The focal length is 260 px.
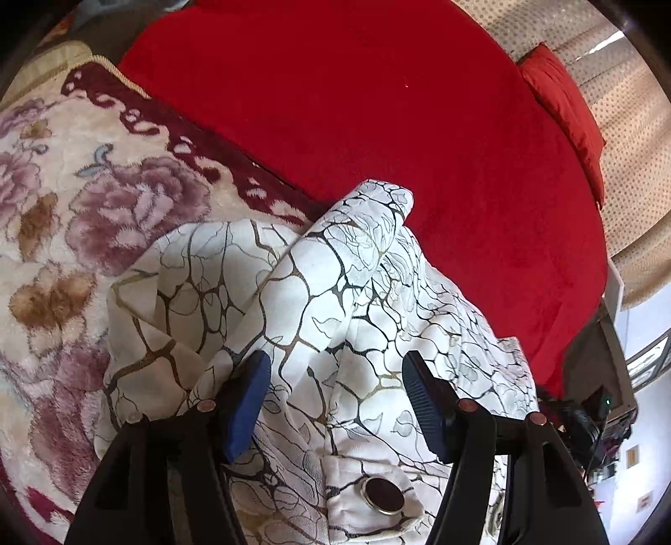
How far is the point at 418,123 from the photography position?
30.4cm

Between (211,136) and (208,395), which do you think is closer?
(208,395)

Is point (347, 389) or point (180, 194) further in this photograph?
point (180, 194)

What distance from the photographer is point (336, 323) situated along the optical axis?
0.135 meters

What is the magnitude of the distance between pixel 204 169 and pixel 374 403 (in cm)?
25.0

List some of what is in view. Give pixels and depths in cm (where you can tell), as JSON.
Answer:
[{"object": "red plush cover", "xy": [357, 105], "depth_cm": 28.5}, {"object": "red pillow", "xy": [562, 109]}, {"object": "white garment", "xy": [336, 260], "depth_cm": 13.8}, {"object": "large dark button", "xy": [384, 495], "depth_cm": 8.9}]

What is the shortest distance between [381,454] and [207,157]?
0.979 feet

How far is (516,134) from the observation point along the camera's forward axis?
316 millimetres

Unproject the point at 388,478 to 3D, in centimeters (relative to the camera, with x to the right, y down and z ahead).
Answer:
(2.6, 9.3, 9.9)

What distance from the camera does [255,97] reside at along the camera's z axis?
25.8 centimetres

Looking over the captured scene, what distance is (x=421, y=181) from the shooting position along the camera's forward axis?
0.334 metres

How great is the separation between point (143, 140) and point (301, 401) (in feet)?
0.930

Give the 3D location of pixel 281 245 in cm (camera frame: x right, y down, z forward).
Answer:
(-2.9, -2.3, 13.9)

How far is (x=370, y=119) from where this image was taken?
0.965 feet

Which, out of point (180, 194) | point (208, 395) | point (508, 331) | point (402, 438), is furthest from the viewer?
point (508, 331)

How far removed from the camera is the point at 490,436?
0.180ft

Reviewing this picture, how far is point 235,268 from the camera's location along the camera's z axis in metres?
0.128

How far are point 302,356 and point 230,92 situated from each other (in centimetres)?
34.0
